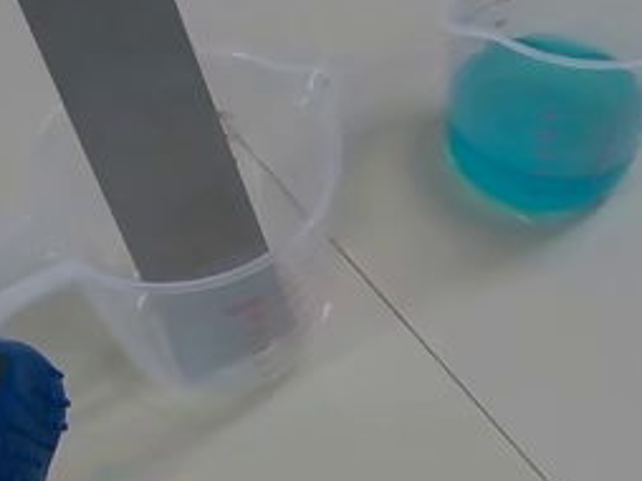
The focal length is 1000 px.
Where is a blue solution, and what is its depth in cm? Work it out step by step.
Pixel: (542, 132)
Edges: (448, 115), (634, 152)
Size in pixels = √((634 - 448)² + (152 - 115)²) = 190 px
Physical size ≈ 7.2 cm
Depth = focal length × physical size / size in pixels = 1000 × 7.2 / 190 = 37.9 cm
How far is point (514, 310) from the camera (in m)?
0.368
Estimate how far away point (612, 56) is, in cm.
39.9
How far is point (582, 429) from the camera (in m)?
0.343
